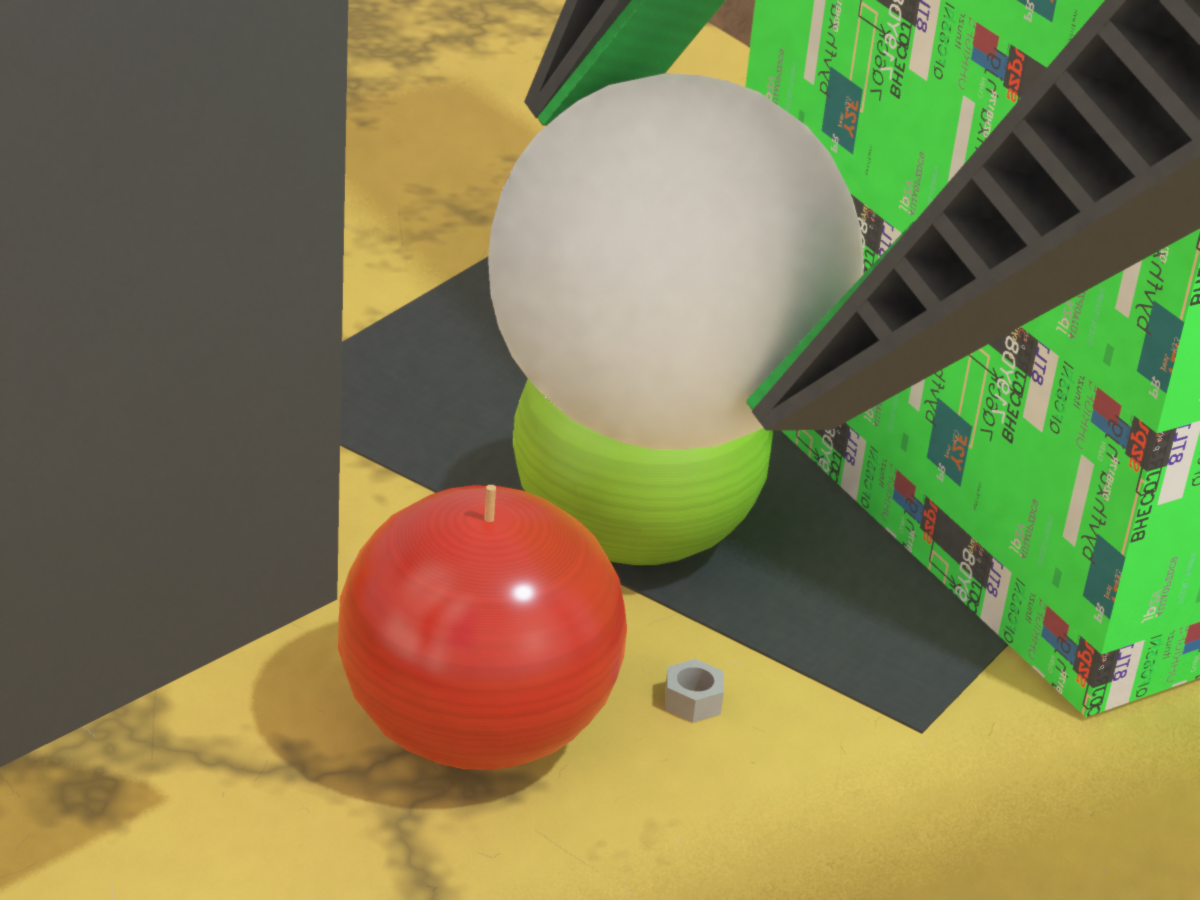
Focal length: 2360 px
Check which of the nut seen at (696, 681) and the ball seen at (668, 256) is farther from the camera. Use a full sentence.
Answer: From the camera's viewpoint, the farther of the nut seen at (696, 681) and the ball seen at (668, 256) is the nut.
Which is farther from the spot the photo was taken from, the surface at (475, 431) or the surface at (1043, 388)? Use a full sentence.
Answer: Depth comparison of the surface at (475, 431) and the surface at (1043, 388): the farther is the surface at (475, 431).
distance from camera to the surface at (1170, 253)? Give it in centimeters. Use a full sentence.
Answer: The estimated depth of the surface at (1170, 253) from the camera is 60.6 centimetres.
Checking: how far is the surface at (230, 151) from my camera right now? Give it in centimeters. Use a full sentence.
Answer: By my estimate, the surface at (230, 151) is 48.3 centimetres from the camera.
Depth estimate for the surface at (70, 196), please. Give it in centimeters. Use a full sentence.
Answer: The surface at (70, 196) is at a depth of 45.8 centimetres.
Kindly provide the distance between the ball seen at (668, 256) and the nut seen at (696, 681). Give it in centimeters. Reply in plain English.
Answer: Straight-line distance, the ball seen at (668, 256) to the nut seen at (696, 681): 37.3 centimetres.
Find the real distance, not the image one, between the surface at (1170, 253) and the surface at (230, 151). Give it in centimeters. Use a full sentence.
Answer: The actual distance between the surface at (1170, 253) and the surface at (230, 151) is close to 25.4 centimetres.
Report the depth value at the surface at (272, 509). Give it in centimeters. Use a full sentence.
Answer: Along the camera's viewing axis, the surface at (272, 509) is 54.2 centimetres out.
